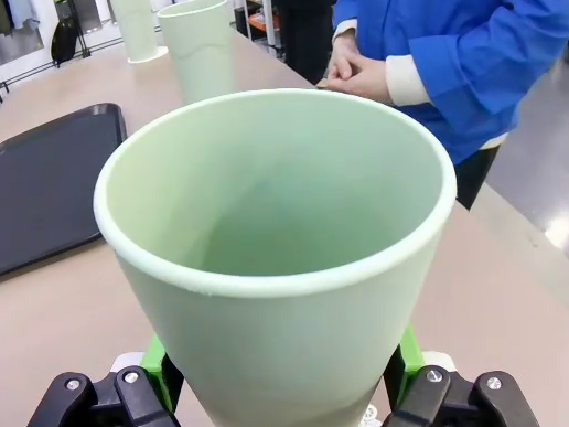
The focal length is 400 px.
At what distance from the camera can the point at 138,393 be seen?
3.48 inches

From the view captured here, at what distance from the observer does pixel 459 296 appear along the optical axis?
28.5 cm

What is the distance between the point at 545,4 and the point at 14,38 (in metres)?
4.339

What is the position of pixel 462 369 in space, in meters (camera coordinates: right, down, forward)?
(0.122, 0.106, 0.241)

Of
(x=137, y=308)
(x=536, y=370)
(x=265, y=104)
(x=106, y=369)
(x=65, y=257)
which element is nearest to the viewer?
(x=265, y=104)

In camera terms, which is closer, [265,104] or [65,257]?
[265,104]

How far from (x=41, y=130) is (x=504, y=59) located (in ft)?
2.298

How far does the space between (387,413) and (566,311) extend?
6.72 inches

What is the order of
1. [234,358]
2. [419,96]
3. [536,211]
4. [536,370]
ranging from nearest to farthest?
1. [234,358]
2. [536,370]
3. [419,96]
4. [536,211]

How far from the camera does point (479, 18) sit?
0.462m

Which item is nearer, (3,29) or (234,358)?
(234,358)

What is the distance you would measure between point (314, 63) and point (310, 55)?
0.060 meters

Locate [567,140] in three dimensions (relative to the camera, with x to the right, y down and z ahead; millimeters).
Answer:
(1723, -437, 1980)

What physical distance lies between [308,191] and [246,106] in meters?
0.033

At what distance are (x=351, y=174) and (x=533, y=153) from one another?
2263 millimetres

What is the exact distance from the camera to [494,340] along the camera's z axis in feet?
0.829

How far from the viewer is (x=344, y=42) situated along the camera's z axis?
63.7 cm

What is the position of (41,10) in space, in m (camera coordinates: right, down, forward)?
(-2.378, -1.988, 3.048)

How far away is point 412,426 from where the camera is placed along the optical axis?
0.253ft

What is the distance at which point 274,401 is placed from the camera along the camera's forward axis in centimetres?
8.6

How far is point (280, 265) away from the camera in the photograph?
0.470ft

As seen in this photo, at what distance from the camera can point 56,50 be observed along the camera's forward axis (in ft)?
10.550

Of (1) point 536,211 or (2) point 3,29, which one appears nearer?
(1) point 536,211
